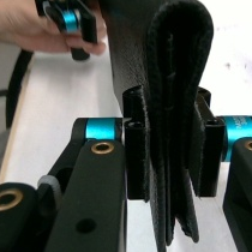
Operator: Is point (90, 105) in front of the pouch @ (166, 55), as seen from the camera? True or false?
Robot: false
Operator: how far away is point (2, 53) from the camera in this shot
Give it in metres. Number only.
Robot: 1.839
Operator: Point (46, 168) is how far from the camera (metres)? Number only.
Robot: 0.234
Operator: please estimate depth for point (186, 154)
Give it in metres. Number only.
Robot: 0.092
